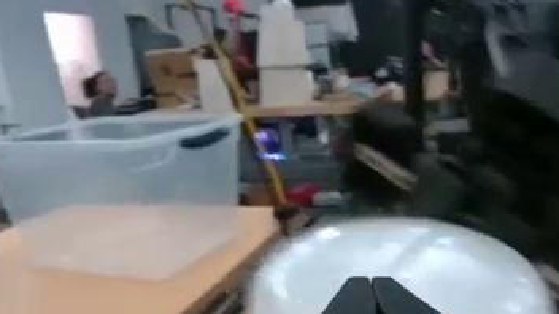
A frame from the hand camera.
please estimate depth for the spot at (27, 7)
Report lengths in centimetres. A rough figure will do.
573 cm
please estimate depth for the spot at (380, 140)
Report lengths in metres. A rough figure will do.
0.31 m
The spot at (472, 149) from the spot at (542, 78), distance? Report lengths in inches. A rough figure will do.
2 in
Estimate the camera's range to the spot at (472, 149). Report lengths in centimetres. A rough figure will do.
29 cm
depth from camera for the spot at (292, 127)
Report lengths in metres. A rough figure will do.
3.38 m
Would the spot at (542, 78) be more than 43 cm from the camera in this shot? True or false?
false
